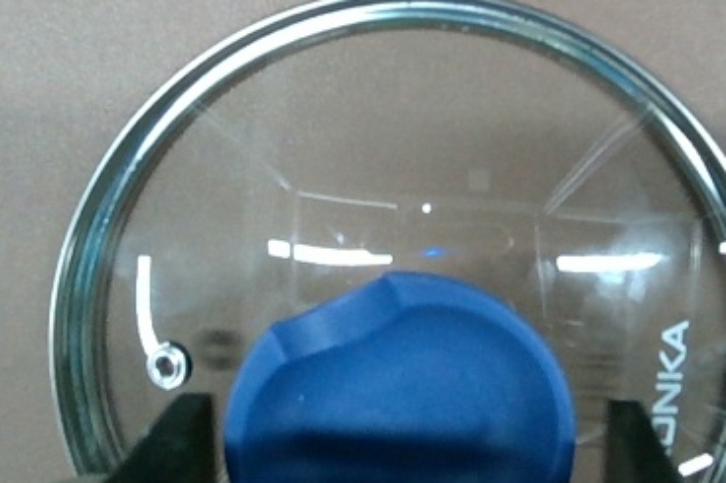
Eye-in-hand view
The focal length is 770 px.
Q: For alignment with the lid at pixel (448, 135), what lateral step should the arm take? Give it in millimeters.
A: Relative to the jaws, the side-to-side position of the lid at pixel (448, 135) is 8 mm right.
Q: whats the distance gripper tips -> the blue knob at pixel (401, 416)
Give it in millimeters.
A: Straight-line range from the fingertips to the blue knob at pixel (401, 416): 38 mm.
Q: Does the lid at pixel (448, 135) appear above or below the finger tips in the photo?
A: In the photo, the lid at pixel (448, 135) is above the finger tips.
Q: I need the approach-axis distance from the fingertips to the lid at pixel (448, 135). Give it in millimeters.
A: Only counting the approach direction, the lid at pixel (448, 135) is forward of the fingertip plane by 25 mm.
